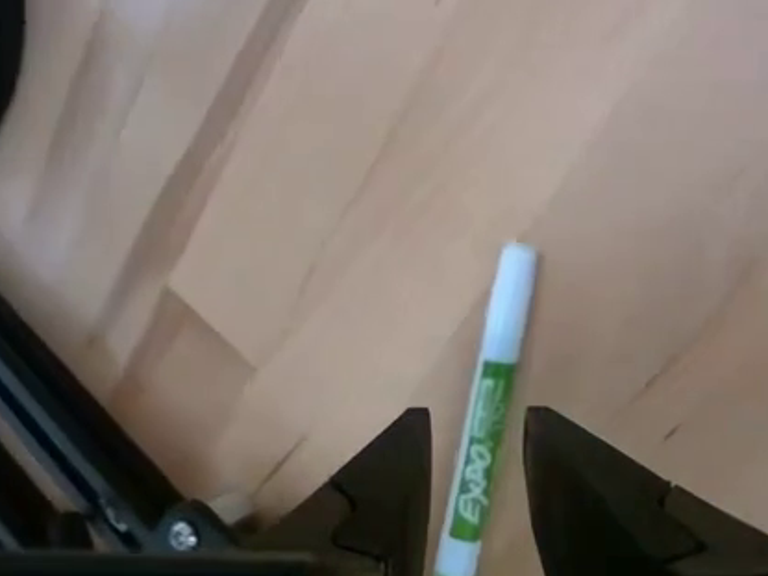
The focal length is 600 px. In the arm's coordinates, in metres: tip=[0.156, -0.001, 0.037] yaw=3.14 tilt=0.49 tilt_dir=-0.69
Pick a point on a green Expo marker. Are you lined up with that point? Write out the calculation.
Green Expo marker: at (511, 297)
Going straight down, the gripper lands at: (518, 393)
Offset right in the image ≈ -0.002 m
Offset up in the image ≈ 0.025 m
Image right, in the arm's axes = (cos(yaw), sin(yaw)) = (cos(3.14), sin(3.14)) = (-1.000, 0.002)
Image up, in the arm's axes = (-sin(yaw), cos(yaw)) = (-0.002, -1.000)
Move = offset right × image right + offset up × image up = -0.002 × (-1.000, 0.002) + 0.025 × (-0.002, -1.000) = (0.002, -0.025) m
Goal = tip + move = (0.156, -0.001) + (0.002, -0.025) = (0.158, -0.026) m
Distance to move = √(0.002² + (-0.025)²) = 0.025 m
Lined up (within 0.02 m)? 0.025 ≥ 0.02, so no
